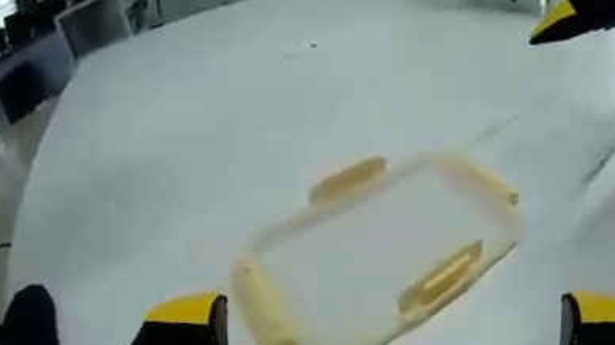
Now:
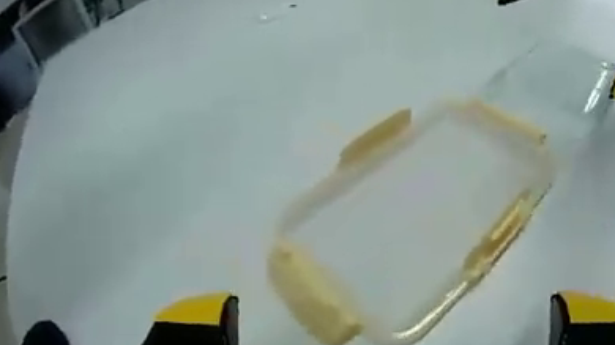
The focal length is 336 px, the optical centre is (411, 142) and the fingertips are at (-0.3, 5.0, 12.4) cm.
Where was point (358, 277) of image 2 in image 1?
[307, 302]
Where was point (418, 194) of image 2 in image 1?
[380, 237]
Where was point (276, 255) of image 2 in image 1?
[240, 270]
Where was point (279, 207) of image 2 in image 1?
[254, 230]
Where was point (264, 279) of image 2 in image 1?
[228, 288]
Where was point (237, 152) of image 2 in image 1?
[233, 174]
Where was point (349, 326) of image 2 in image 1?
[283, 341]
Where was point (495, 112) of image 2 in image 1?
[474, 168]
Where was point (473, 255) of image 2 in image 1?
[408, 300]
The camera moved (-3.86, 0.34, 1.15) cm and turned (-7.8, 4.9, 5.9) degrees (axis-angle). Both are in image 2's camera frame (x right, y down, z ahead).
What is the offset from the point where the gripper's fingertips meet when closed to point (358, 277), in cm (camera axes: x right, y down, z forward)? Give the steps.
In image 1: (307, 302)
Lens distortion: too large to triangulate
Estimated depth ≈ 16.9 cm
Right of the camera ≈ -2.8 cm
Down from the camera ≈ 7.3 cm
From the fingertips = (right, down, depth) - fingertips = (-2.8, 7.3, 16.9) - (-0.3, 5.0, 12.4) = (-2.5, 2.3, 4.5) cm
Between the fingers? no
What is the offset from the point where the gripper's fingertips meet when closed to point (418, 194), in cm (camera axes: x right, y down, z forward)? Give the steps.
In image 1: (380, 237)
Lens distortion: small
Without the rotation = (380, 237) rotated by (7.8, -4.9, -5.9) degrees = (360, 194)
Parallax in x = 360 - 418 = -58 px
Pixels from centre = 360 - 411 = -51 px
Depth = (focal length * move right - pixels from centre * move ahead) / parallax = (336 * (-3.86) - (-51) * 1.15) / (-58) = (-1296.96 - (-58.65)) / (-58) = -1238.31 / (-58) = 21.4 cm
Right of the camera = (x - centre x) * depth / focal length = (418 - 411) * 21.4 / 336 = 0.4 cm
Down from the camera = (y - centre y) * depth / focal length = (194 - 142) * 21.4 / 336 = 3.3 cm
From the fingertips = (right, down, depth) - fingertips = (0.4, 3.3, 21.4) - (-0.3, 5.0, 12.4) = (0.7, -1.7, 9.0) cm
Between the fingers? no
